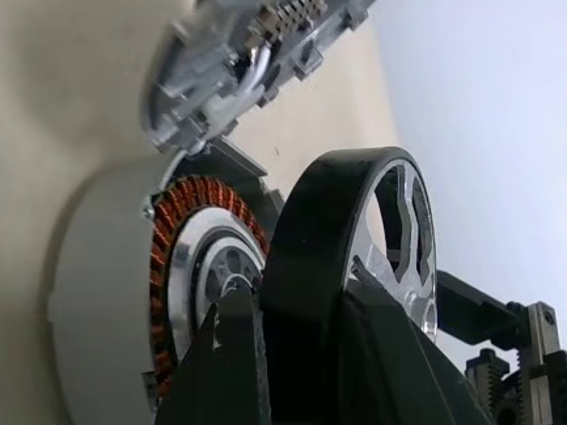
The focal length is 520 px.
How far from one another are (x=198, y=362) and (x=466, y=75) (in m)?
0.634

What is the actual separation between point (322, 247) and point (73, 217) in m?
0.059

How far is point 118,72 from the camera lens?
141 millimetres

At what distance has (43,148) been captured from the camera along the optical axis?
0.356 feet

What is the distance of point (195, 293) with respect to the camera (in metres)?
0.116

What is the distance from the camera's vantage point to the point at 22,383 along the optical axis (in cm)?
9.4

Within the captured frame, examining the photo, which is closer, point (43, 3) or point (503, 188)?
point (43, 3)

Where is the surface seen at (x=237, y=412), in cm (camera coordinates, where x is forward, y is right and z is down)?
(6.2, -0.6, 2.5)

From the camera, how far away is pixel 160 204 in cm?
11.5

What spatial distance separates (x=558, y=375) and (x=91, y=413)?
15.9cm

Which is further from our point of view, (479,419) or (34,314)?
(34,314)

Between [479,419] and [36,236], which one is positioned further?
[36,236]

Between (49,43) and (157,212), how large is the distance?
47mm

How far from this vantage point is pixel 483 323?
0.217 meters

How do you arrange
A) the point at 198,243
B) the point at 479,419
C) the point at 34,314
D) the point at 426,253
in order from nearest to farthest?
the point at 479,419, the point at 34,314, the point at 198,243, the point at 426,253

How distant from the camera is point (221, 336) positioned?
0.075 m

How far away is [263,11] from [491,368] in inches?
6.72

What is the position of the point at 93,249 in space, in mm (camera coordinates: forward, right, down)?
(108, -41, 8)

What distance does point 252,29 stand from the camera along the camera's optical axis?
0.325ft

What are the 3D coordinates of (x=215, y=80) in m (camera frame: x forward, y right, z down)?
(0.104, -0.014, -0.026)

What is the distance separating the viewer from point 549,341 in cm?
20.0

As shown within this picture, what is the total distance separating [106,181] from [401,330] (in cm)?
7.9

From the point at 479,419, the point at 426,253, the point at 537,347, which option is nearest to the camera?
the point at 479,419
